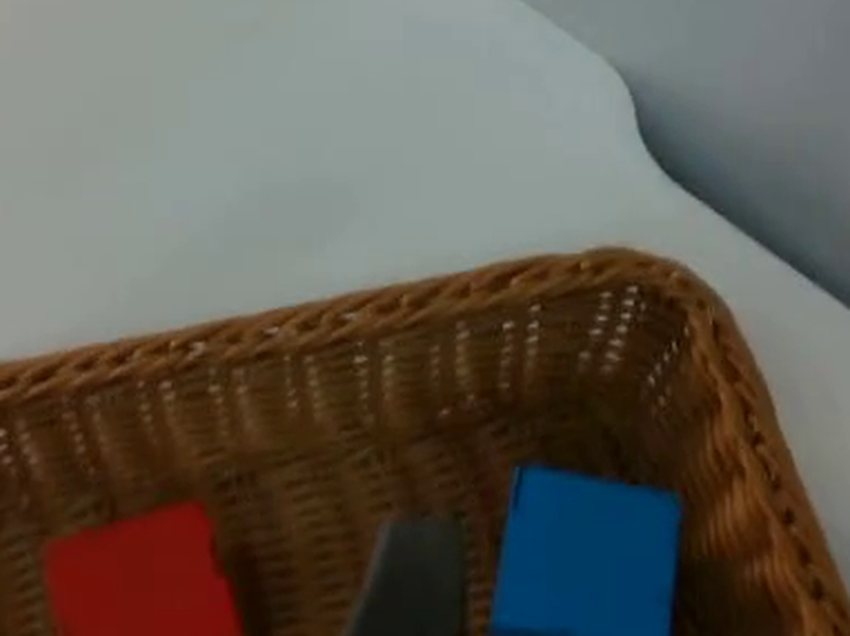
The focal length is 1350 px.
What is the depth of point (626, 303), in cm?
44.7
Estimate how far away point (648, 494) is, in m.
0.405
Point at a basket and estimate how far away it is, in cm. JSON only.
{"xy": [325, 321], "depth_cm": 43.1}
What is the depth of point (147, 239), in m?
0.520
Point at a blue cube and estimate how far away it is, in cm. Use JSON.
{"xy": [588, 579], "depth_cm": 39.3}
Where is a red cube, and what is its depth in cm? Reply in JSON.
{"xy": [141, 612], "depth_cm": 38.8}
